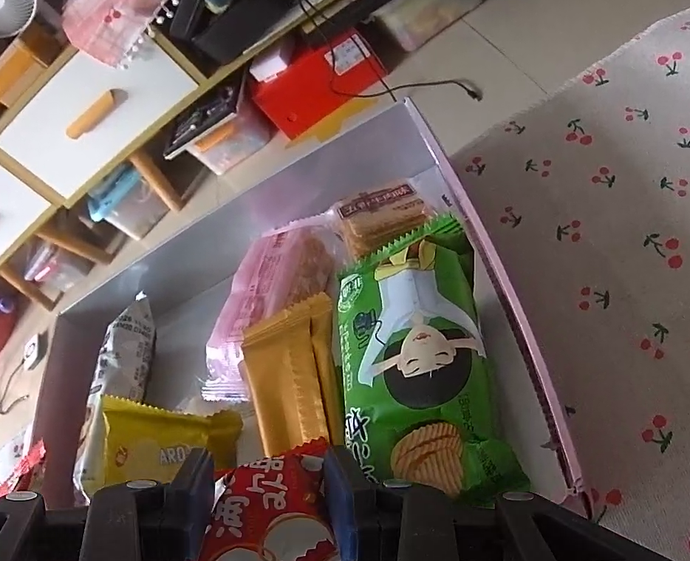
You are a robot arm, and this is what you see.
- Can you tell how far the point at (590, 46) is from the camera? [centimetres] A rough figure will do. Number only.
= 74
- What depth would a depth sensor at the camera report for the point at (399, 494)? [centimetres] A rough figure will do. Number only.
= 9
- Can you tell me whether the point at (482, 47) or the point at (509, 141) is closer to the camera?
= point at (509, 141)
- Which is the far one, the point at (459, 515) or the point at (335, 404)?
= point at (335, 404)
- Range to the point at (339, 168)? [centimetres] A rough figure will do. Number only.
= 27
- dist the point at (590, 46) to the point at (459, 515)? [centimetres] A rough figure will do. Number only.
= 85
